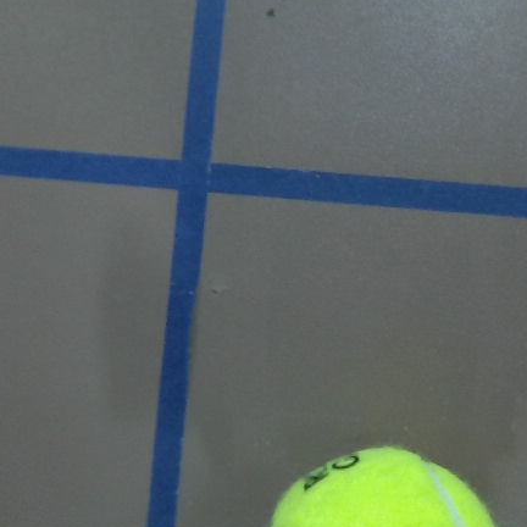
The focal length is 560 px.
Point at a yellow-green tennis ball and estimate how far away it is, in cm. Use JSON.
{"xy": [378, 503], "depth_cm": 14.2}
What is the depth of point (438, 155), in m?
0.191
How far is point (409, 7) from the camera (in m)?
0.190
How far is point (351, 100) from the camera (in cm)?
19.1
